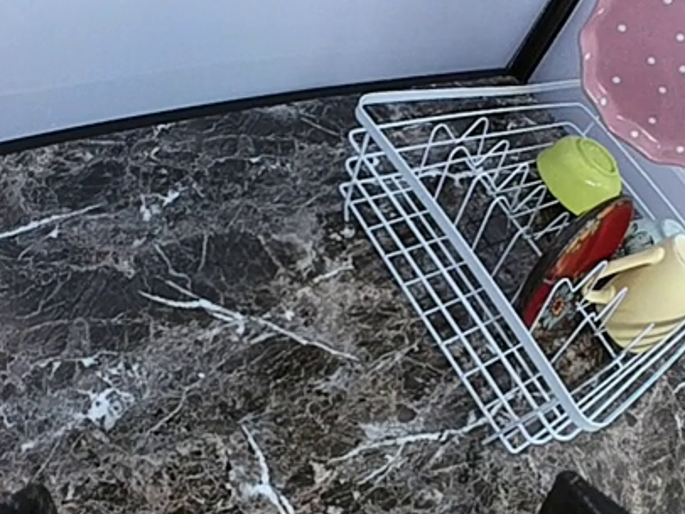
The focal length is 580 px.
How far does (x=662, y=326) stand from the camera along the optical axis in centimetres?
49.1

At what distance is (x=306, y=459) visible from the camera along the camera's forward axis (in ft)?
1.248

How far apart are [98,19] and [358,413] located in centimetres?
37.8

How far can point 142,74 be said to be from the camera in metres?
0.498

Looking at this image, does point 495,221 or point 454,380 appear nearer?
point 454,380

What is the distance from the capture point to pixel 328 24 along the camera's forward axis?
58.6cm

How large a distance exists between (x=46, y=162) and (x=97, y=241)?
9.5cm

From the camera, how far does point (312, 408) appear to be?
405mm

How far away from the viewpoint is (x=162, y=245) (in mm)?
439

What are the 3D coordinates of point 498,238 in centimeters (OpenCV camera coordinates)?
(16.1, -1.8, 58.6)

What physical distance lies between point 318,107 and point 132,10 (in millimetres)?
236

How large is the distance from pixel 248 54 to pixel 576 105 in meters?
0.527

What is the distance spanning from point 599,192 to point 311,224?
33.8cm

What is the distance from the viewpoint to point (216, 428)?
0.370 m

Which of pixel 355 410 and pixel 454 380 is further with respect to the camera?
pixel 454 380

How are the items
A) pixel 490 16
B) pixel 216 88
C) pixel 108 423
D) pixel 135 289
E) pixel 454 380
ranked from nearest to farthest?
pixel 108 423 → pixel 135 289 → pixel 454 380 → pixel 216 88 → pixel 490 16

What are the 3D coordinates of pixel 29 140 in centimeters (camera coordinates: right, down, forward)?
(-27.4, -10.0, 44.9)

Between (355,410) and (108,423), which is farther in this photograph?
(355,410)

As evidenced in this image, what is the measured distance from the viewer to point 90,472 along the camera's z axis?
1.052 feet

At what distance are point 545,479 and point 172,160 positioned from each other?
1.379 ft

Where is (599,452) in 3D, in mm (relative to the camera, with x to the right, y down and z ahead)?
(232, 177, 468)

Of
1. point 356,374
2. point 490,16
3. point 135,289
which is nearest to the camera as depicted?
point 135,289

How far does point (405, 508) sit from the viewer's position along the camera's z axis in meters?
0.382
